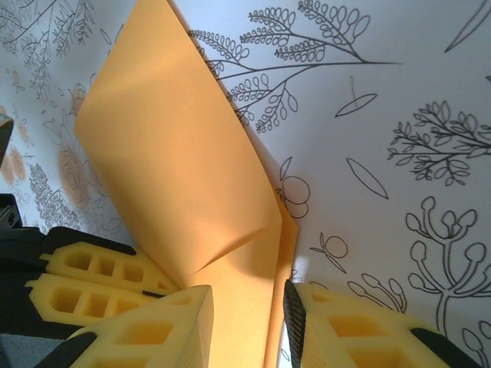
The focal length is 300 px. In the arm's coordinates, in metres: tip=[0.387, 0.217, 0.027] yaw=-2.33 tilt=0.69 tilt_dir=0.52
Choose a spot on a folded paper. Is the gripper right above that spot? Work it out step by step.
Folded paper: at (176, 176)
Where the gripper would land: (275, 278)
Error right in the picture ≈ -0.049 m
Error up in the picture ≈ 0.030 m
Picture right, in the arm's axes = (cos(yaw), sin(yaw)) = (cos(-2.33), sin(-2.33)) = (-0.688, -0.725)
Picture up, in the arm's axes = (-sin(yaw), cos(yaw)) = (0.725, -0.688)
Move = error right * picture right + error up * picture up = -0.049 * (-0.688, -0.725) + 0.030 * (0.725, -0.688) = (0.055, 0.015) m
Target = tip + move = (0.387, 0.217) + (0.055, 0.015) = (0.442, 0.232) m
Length of the move = sqrt(0.055^2 + 0.015^2) = 0.057 m
Lined up (within 0.02 m)? 0.057 >= 0.02, so no
